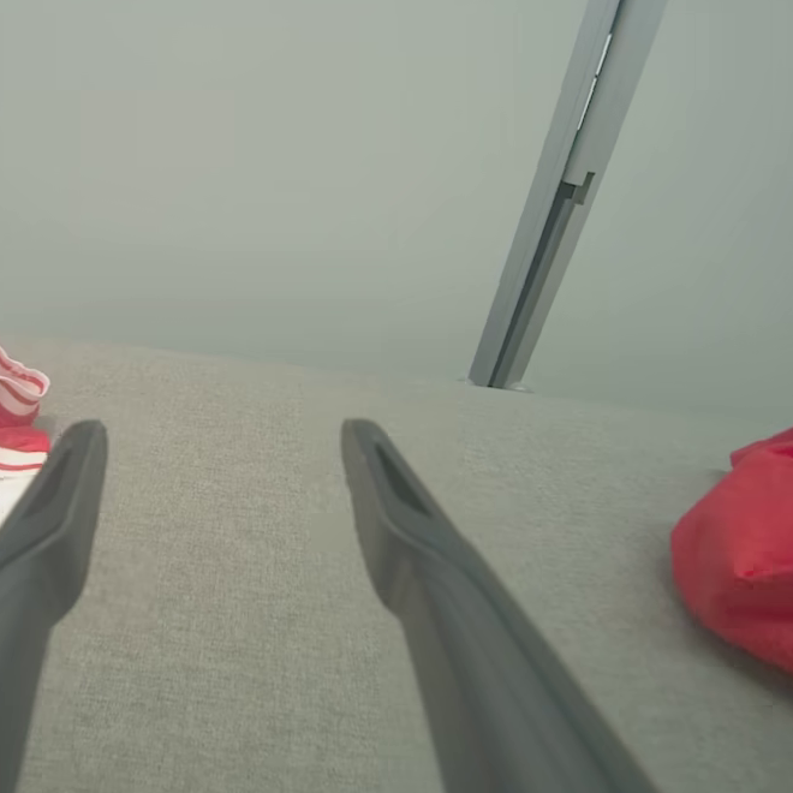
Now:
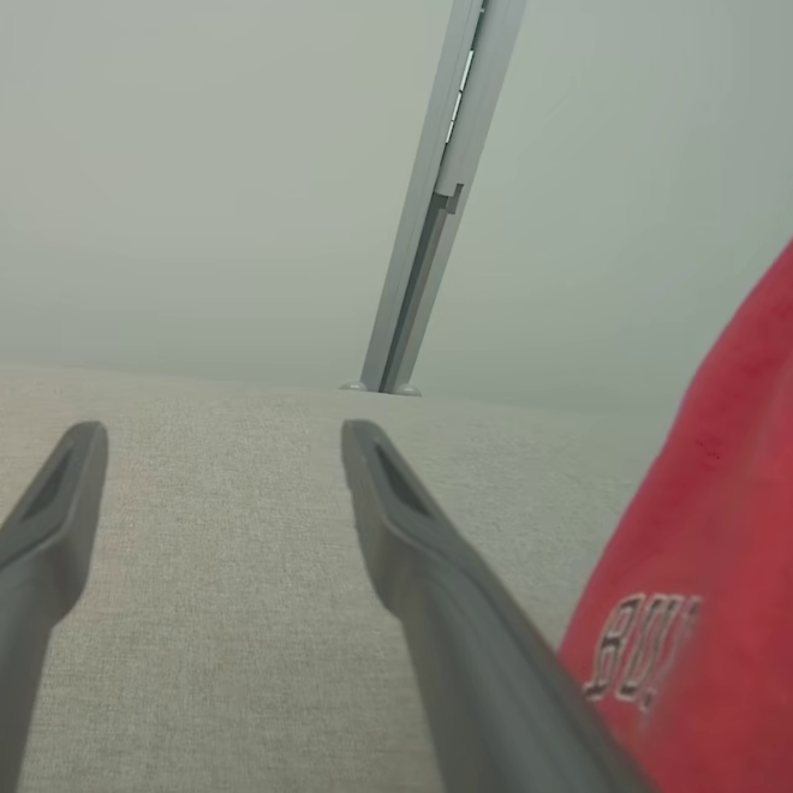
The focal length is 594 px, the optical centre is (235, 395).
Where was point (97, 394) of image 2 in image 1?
[222, 378]
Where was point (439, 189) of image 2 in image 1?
[567, 177]
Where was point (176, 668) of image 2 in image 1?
[333, 654]
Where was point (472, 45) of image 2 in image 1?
[612, 27]
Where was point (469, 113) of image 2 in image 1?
[604, 97]
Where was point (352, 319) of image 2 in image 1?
[464, 312]
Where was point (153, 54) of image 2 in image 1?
[275, 39]
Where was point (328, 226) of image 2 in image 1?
[445, 215]
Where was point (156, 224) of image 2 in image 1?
[268, 211]
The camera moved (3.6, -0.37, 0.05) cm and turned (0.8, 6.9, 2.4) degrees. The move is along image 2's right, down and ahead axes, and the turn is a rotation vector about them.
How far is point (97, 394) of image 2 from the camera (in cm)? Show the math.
Match in image 1: (222, 378)
Lens distortion: small
Corrected for the turn = (222, 378) rotated by (-0.8, -6.9, -2.4) degrees = (149, 388)
Disparity in x = 149 - 97 = 52 px
Pixels from centre = 149 - 235 = -86 px
Depth = (focal length * move right - pixels from centre * move ahead) / disparity = (594 * 3.6 - (-86) * 0.05) / 52 = (2138.4 - (-4.3)) / 52 = 2142.7 / 52 = 41.2 cm
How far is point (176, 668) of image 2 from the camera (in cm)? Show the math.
Match in image 1: (333, 654)
Lens distortion: small
Corrected for the turn = (333, 654) rotated by (-0.8, -6.9, -2.4) degrees = (272, 658)
Disparity in x = 272 - 176 = 96 px
Pixels from centre = 272 - 235 = 37 px
Depth = (focal length * move right - pixels from centre * move ahead) / disparity = (594 * 3.6 - 37 * 0.05) / 96 = (2138.4 - 1.85) / 96 = 2136.55 / 96 = 22.3 cm
